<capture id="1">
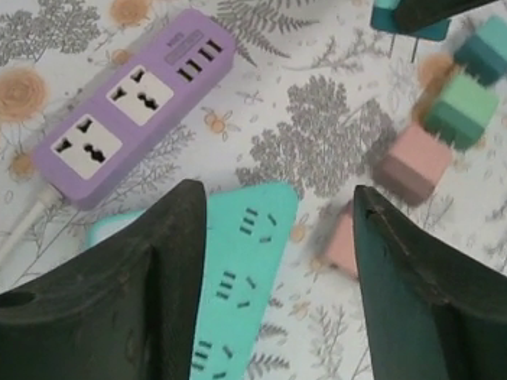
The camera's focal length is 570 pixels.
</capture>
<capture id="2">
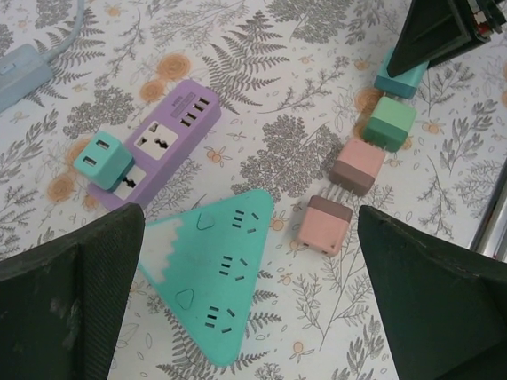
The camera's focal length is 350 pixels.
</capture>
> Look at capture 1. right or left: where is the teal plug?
Right
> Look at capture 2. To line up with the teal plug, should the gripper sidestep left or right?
Left
